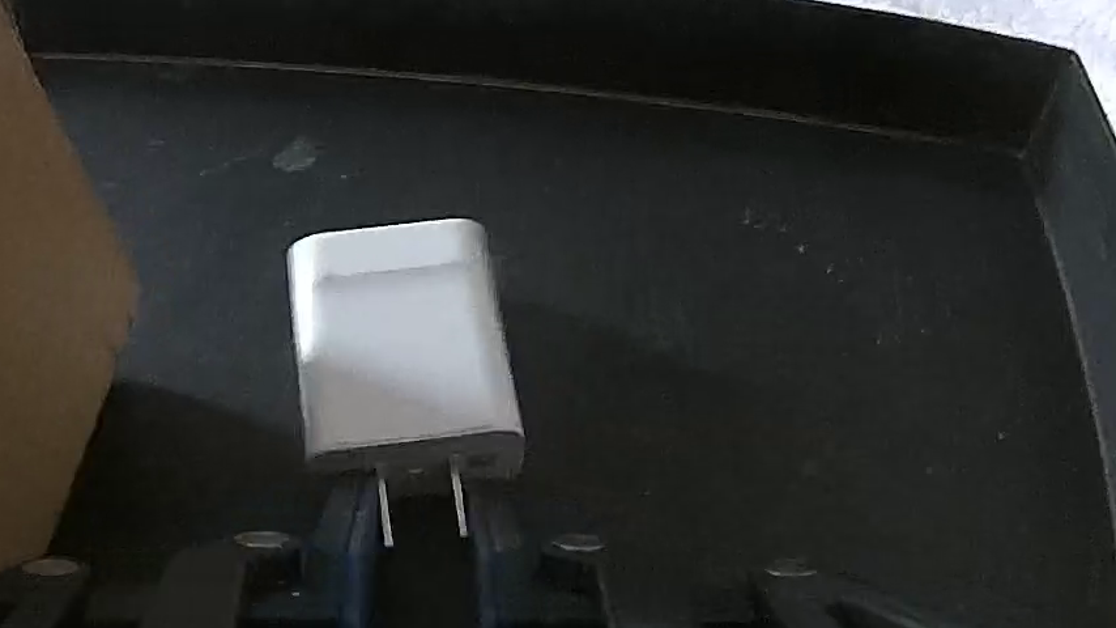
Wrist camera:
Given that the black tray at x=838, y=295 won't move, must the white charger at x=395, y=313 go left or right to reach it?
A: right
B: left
A
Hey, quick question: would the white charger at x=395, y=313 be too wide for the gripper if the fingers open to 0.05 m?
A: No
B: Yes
A
